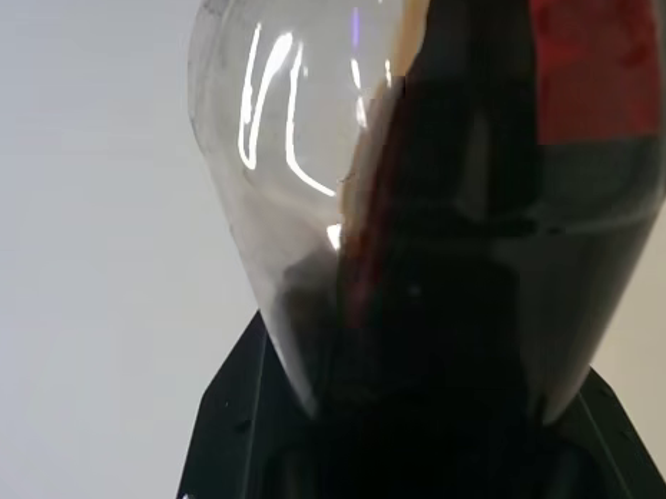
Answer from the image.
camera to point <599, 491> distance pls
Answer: Approximately 0.064 meters.
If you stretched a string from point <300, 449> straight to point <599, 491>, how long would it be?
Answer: Approximately 0.034 meters.
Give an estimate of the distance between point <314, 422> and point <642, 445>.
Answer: Approximately 0.040 meters.
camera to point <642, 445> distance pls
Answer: Approximately 0.069 meters.
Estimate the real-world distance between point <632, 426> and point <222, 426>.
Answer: Approximately 0.050 meters.
